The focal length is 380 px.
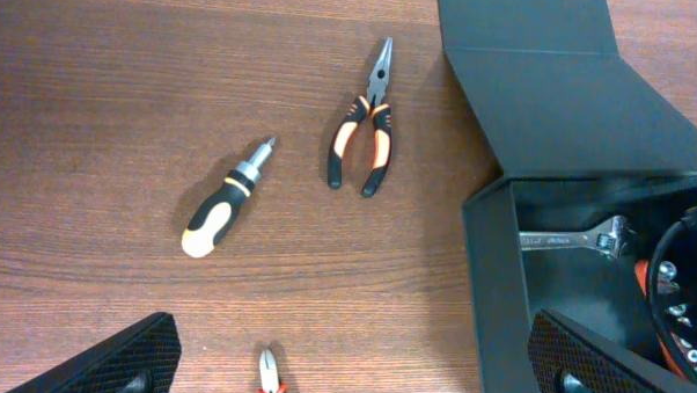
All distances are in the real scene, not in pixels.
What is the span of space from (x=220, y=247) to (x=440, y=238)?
0.628 ft

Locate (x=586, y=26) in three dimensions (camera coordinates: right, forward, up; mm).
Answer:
(268, 415, 192)

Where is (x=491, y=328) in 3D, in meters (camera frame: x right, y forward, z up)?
(0.109, 0.283, -0.101)

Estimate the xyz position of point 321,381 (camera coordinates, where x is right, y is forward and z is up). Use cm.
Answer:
(-2.2, 29.9, -14.8)

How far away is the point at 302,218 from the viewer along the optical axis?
33.0 centimetres

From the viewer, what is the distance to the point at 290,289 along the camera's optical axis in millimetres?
314

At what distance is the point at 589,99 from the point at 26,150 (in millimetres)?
505

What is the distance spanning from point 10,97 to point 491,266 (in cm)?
43.1

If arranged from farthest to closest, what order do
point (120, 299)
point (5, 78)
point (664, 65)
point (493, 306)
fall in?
point (664, 65), point (5, 78), point (120, 299), point (493, 306)

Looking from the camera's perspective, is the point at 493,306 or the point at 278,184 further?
the point at 278,184

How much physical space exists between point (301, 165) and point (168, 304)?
0.521 ft

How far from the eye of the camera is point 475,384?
0.309 m

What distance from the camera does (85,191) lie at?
1.044ft

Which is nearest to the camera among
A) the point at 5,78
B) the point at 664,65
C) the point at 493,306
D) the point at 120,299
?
the point at 493,306

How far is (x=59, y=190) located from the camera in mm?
316

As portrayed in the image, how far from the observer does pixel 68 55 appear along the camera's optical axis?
1.141 ft

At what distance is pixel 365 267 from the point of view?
1.066ft

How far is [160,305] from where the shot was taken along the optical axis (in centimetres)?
30.1

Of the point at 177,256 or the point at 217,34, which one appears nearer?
the point at 177,256

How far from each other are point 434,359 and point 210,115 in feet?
0.957

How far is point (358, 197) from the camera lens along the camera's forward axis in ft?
1.115

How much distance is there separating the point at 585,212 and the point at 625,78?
15.2cm

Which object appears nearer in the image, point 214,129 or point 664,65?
point 214,129
